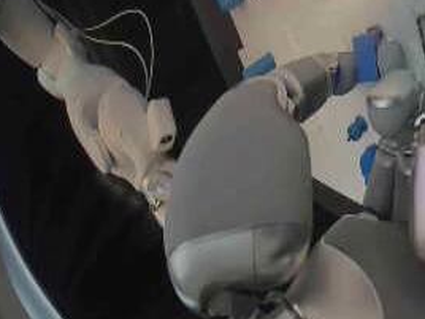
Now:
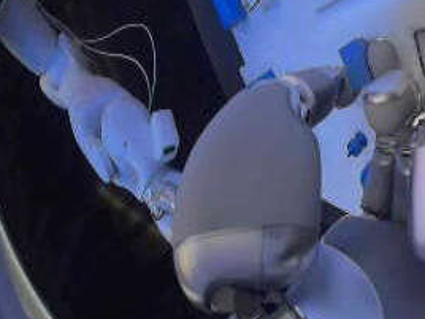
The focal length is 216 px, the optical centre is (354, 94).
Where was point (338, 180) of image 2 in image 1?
[337, 164]
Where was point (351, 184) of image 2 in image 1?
[351, 169]
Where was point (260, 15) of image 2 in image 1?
out of view
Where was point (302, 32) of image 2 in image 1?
[301, 15]
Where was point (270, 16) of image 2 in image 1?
out of view
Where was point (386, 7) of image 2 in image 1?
out of view
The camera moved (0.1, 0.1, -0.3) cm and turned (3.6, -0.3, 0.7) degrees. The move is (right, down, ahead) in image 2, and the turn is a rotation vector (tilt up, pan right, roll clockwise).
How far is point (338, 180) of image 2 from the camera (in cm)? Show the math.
Match in image 1: (337, 164)
Lens distortion: too large to triangulate
Depth by eye: about 28.1 cm
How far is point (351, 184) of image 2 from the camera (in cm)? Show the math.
Match in image 1: (351, 169)
Lens distortion: too large to triangulate
Depth by eye: about 26.3 cm
